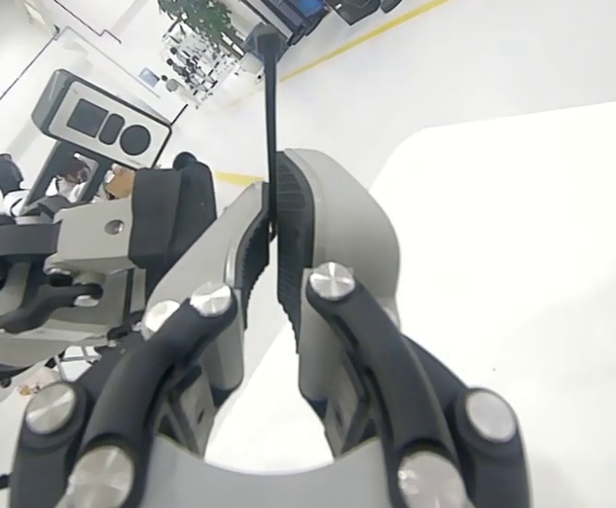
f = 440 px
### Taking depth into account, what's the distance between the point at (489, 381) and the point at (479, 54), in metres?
~2.028 metres

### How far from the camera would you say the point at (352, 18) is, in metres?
Roughly 3.845 metres from the viewpoint.

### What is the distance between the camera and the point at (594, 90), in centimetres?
Maybe 137.1 centimetres.

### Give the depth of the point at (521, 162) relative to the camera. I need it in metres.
About 0.439 metres.

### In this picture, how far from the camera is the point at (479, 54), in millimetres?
Depth: 1965 millimetres.

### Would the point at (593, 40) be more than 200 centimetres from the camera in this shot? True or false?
False

